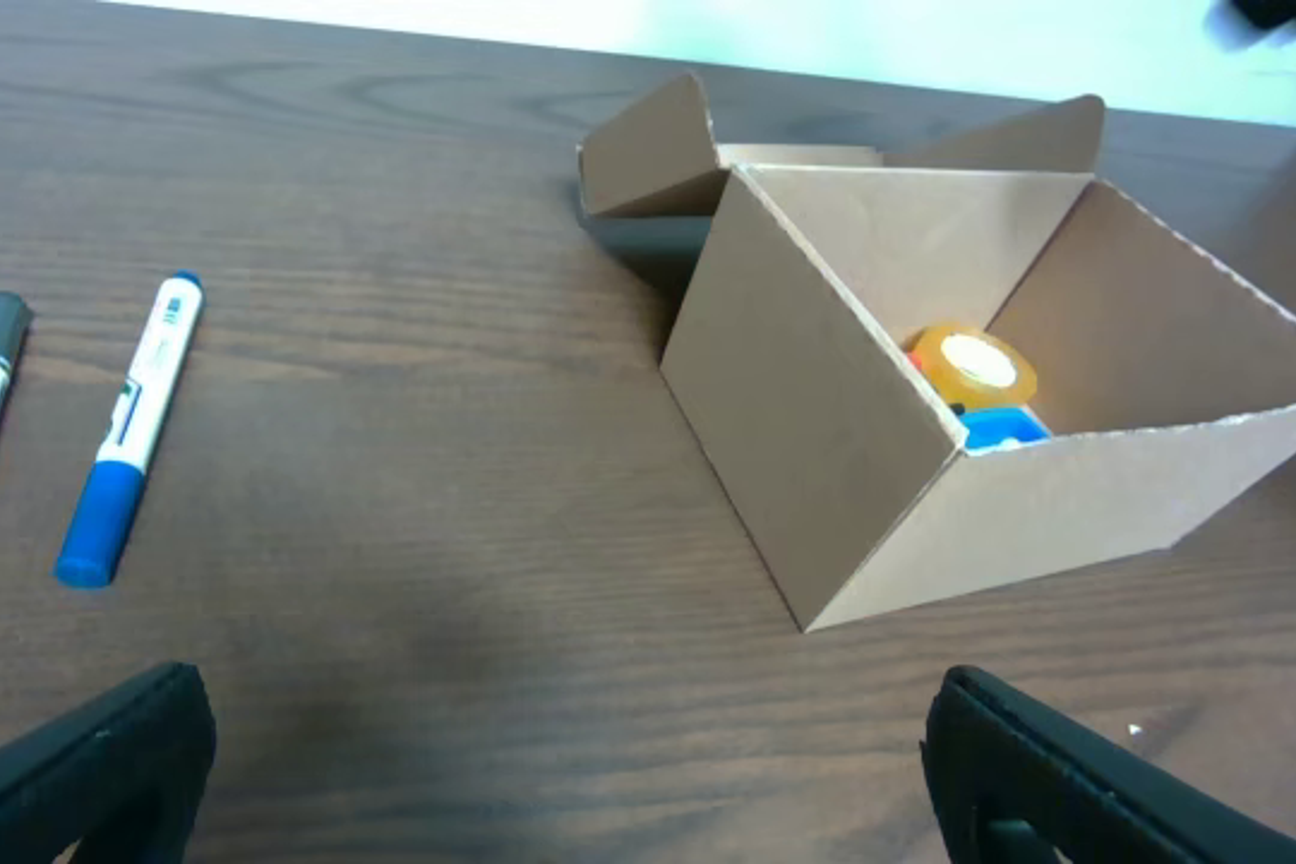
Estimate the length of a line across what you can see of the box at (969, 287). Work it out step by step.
Actual span ≈ 21.4 cm
Opposite edges: (696, 435), (1131, 200)
Span in the image = sqrt((1131 - 696)^2 + (435 - 200)^2) = 494 px
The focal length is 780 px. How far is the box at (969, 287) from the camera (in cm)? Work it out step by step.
Distance from the camera = focal length * actual span / span in the image = 780 * 21.4 / 494 = 33.8 cm
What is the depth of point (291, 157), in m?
0.412
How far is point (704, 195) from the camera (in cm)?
31.1
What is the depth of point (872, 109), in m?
0.619
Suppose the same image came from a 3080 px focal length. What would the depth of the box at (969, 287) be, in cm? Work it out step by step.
Distance from the camera = focal length * actual span / span in the image = 3080 * 21.4 / 494 = 133.4 cm
